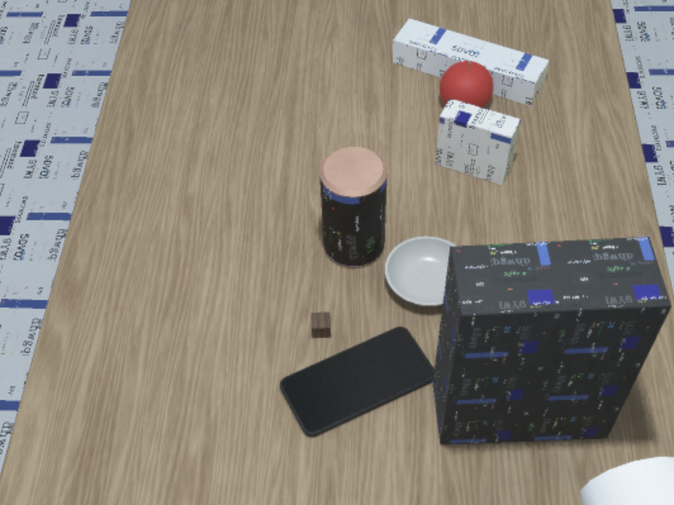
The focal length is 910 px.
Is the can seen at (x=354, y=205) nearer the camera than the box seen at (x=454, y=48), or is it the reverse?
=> can
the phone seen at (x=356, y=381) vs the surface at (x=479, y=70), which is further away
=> surface at (x=479, y=70)
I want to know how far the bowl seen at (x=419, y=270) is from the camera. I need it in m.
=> 0.966
